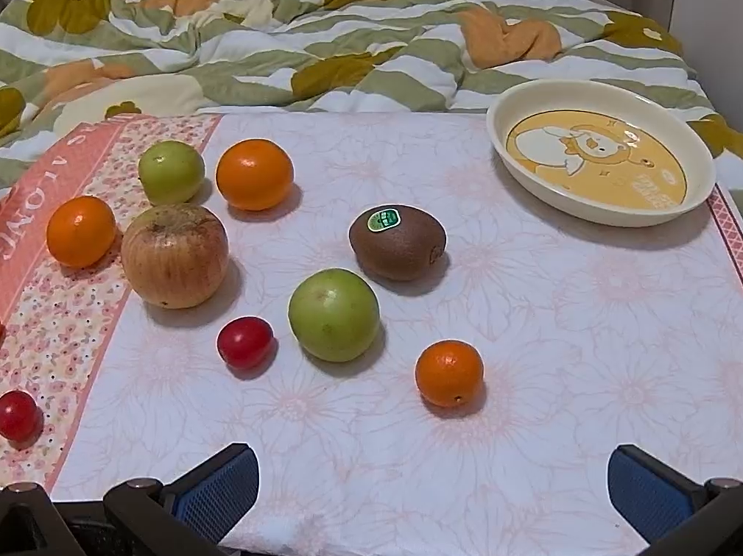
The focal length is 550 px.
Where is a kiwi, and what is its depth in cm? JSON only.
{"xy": [397, 243], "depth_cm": 33.7}
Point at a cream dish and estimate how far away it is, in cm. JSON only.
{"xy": [605, 213], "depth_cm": 37.0}
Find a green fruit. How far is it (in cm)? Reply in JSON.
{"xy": [334, 314], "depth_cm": 29.5}
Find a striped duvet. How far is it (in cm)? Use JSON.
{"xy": [288, 44], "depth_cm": 93.0}
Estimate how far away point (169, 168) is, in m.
0.38
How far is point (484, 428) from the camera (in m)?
0.30
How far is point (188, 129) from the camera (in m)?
0.47
